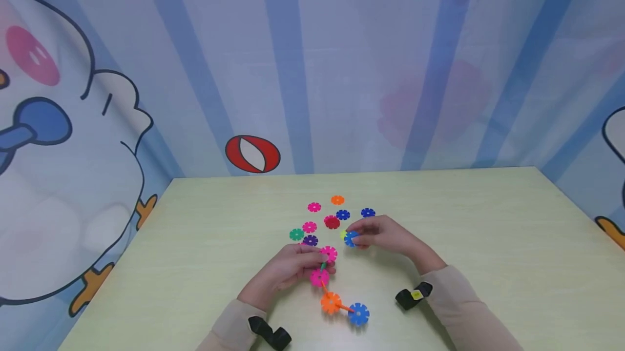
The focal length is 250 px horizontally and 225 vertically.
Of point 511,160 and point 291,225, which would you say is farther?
point 511,160

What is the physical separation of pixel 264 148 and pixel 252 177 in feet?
0.36

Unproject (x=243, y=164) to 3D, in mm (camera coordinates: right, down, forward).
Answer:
(-187, -34, 677)

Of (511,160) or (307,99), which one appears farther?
(511,160)

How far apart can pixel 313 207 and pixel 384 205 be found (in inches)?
6.75

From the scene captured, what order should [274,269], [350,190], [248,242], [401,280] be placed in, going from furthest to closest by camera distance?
1. [350,190]
2. [248,242]
3. [401,280]
4. [274,269]

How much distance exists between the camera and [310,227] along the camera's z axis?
566 mm

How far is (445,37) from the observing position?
447 mm

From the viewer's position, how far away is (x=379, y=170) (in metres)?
0.69

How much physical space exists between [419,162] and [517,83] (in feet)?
0.88

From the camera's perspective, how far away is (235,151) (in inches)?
25.48

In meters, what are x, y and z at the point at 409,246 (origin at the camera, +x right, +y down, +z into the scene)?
(0.158, 0.128, 0.414)

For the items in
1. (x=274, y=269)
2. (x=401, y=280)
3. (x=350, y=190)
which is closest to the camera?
(x=274, y=269)

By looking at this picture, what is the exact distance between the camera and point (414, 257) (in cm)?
40.6

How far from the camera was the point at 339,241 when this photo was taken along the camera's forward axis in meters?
0.54

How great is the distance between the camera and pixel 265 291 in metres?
0.40

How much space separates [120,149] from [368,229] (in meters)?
0.54

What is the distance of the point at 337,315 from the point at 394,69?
50.4 cm

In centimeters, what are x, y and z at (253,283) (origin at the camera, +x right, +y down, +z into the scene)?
(-9.4, 18.7, 39.6)

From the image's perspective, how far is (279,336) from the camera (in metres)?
0.37

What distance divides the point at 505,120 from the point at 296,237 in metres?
0.57

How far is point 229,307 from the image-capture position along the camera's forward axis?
14.80 inches

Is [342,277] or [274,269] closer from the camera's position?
[274,269]
